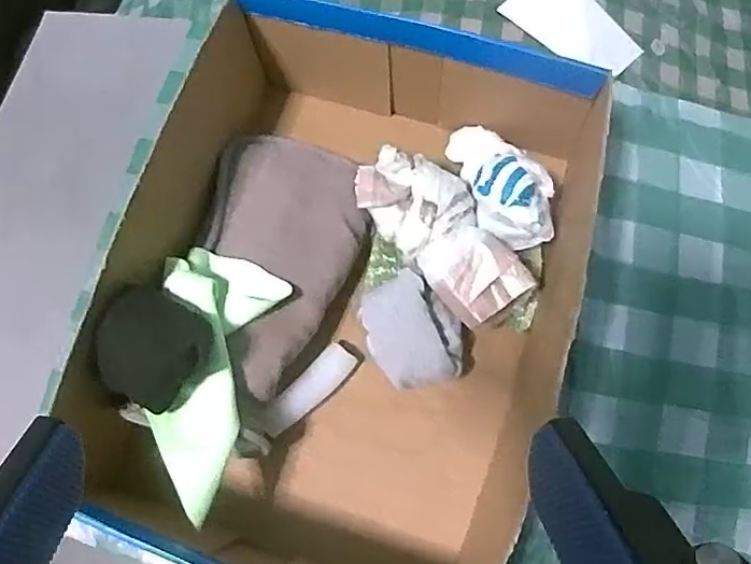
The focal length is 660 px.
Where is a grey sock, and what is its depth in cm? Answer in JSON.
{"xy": [410, 330], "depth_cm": 36.5}
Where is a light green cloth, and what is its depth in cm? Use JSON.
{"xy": [216, 370], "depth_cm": 34.2}
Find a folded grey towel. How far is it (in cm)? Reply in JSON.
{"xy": [292, 236], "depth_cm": 39.4}
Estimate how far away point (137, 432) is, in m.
0.40
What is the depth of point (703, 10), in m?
0.81
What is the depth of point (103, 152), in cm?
47.7
